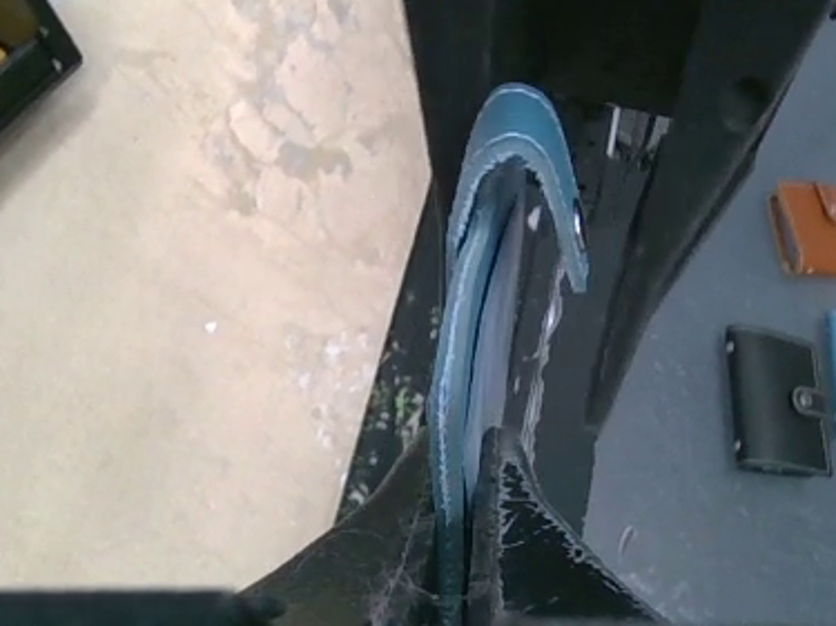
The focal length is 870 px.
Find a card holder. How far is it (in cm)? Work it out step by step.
Location: (772, 368)
Edges: (772, 332), (784, 474)
Size in the image = sqrt((784 - 772)^2 + (474 - 332)^2) = 143 px
Real size: about 10.6 cm
Depth = focal length * real size / size in the image = 870 * 10.6 / 143 = 64.5 cm
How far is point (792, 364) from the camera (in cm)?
64.4
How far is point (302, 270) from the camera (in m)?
0.516
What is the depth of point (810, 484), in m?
0.634
